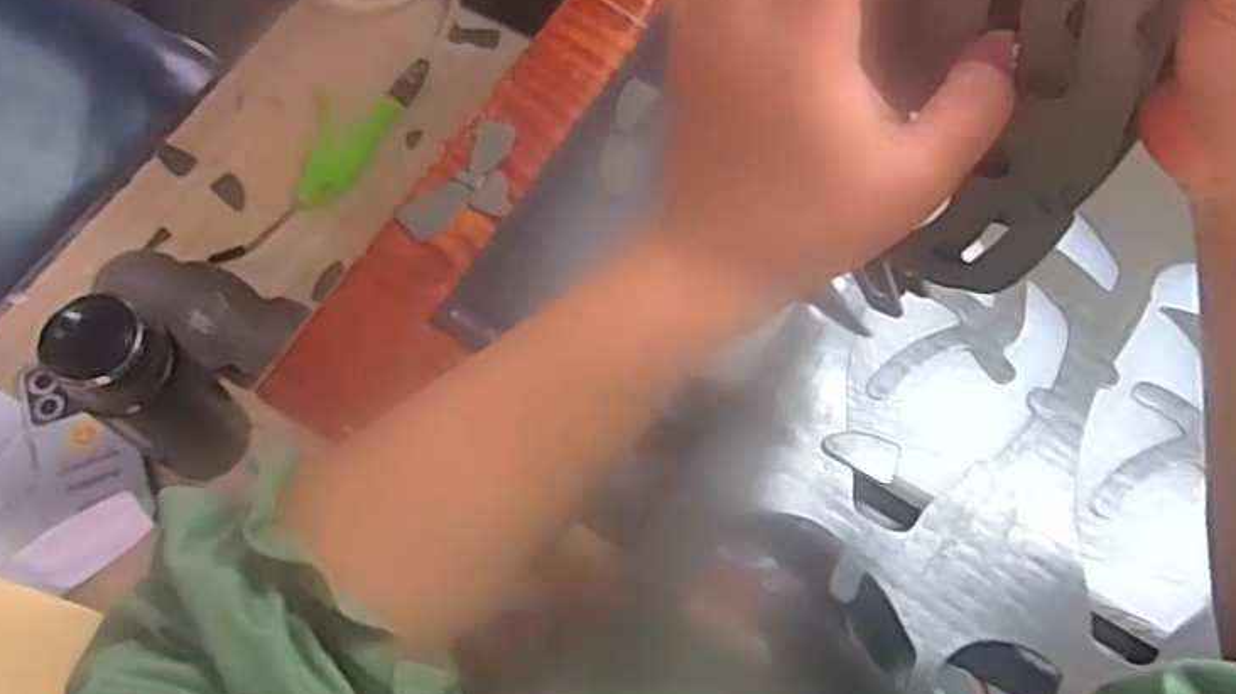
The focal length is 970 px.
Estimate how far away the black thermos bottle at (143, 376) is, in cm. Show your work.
Opposite edges: (47, 320), (241, 460)
Actual size across the view: about 17.2 cm
Size in the image = sqrt((241 - 47)^2 + (460 - 320)^2) = 239 px
Depth = focal length * actual size / size in the image = 970 * 17.2 / 239 = 69.8 cm
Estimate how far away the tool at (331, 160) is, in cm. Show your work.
Opposite edges: (210, 263), (429, 61)
Actual size across the view: about 27.8 cm
Size in the image = sqrt((429 - 210)^2 + (263 - 61)^2) = 298 px
Depth = focal length * actual size / size in the image = 970 * 27.8 / 298 = 90.5 cm
